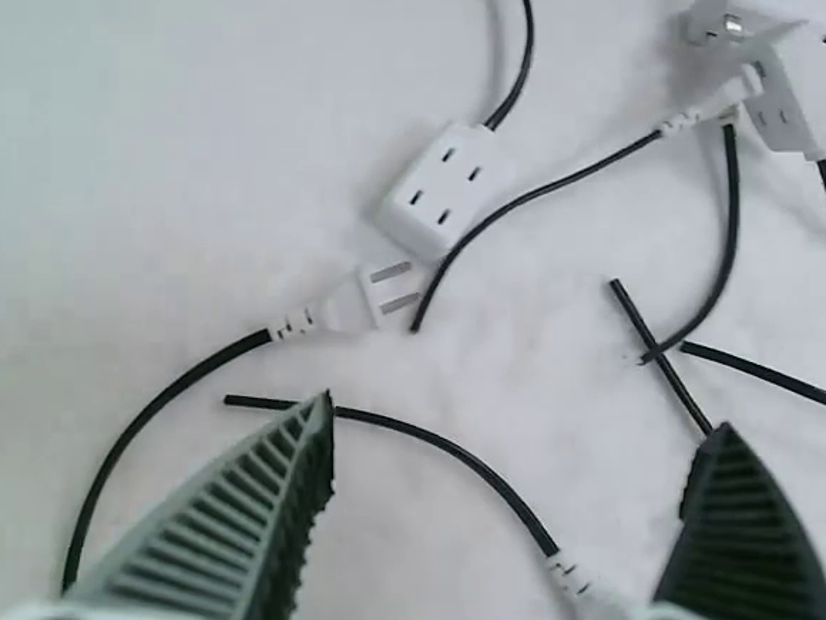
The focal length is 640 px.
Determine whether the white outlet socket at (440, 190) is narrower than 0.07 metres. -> Yes
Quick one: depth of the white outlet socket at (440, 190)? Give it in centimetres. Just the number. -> 24.1
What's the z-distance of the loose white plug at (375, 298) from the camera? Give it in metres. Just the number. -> 0.232
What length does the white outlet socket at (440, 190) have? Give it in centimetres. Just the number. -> 5.7
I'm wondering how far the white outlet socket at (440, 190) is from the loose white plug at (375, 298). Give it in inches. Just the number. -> 1.9
